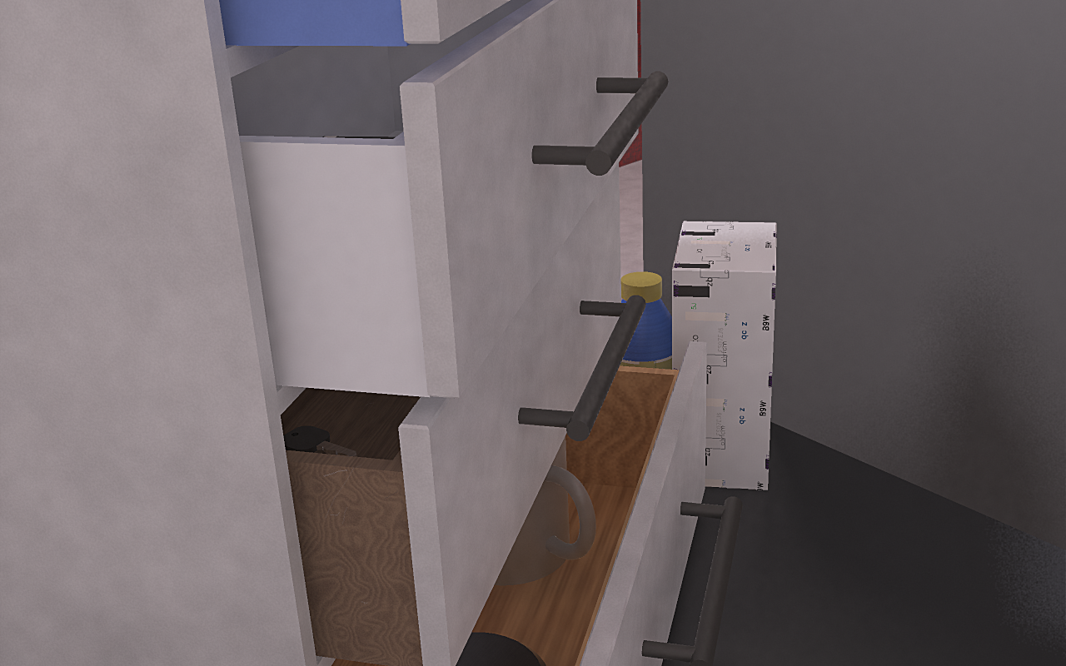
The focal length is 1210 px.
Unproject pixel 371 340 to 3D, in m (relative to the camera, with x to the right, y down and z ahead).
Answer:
(-0.058, 0.003, 0.437)

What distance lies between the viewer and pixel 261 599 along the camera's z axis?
0.480 meters

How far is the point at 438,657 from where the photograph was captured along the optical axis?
1.599 ft

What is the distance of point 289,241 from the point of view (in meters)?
0.429

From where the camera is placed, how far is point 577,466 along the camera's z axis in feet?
2.811

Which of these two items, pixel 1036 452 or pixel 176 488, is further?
pixel 1036 452

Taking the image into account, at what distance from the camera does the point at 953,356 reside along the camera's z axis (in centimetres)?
111.6

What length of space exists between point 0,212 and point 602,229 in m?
0.377

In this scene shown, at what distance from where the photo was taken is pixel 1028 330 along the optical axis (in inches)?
41.27

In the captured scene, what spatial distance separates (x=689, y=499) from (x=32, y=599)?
0.397 m

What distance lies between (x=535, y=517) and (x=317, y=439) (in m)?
0.151

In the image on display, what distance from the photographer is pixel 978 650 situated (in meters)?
0.696

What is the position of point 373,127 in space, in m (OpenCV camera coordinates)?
(-0.099, -0.128, 0.752)

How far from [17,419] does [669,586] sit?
1.217 feet

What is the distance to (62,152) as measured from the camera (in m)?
0.418

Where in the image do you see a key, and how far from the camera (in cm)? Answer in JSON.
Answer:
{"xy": [313, 441], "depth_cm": 66.4}

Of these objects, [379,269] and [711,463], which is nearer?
[379,269]
